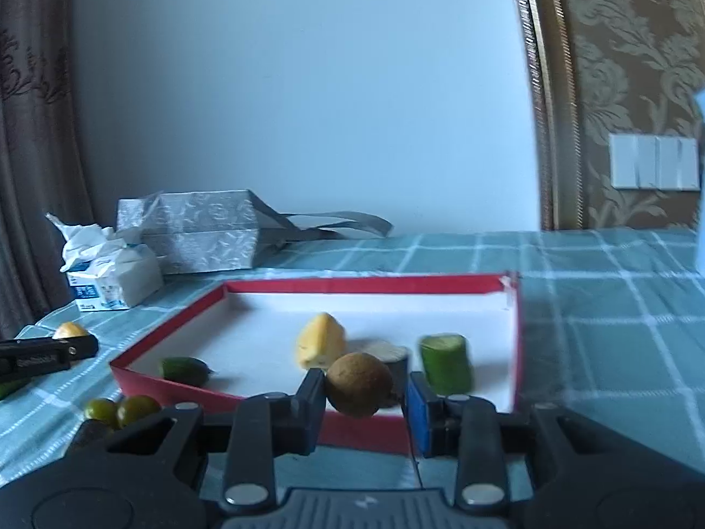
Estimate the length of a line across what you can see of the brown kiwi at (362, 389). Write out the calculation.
Physical size ≈ 2.1 cm
Edge pixels: (346, 354), (373, 413)
Size in the image = √((373 − 346)² + (413 − 354)²) = 65 px
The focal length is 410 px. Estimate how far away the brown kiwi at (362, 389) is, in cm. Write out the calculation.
Distance from the camera = focal length × physical size / size in the image = 410 × 2.1 / 65 = 13.2 cm
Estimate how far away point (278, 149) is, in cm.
81.5
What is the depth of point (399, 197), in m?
0.773
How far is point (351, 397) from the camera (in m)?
0.123
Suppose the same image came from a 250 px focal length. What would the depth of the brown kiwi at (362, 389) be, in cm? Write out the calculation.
Distance from the camera = focal length × physical size / size in the image = 250 × 2.1 / 65 = 8.1 cm
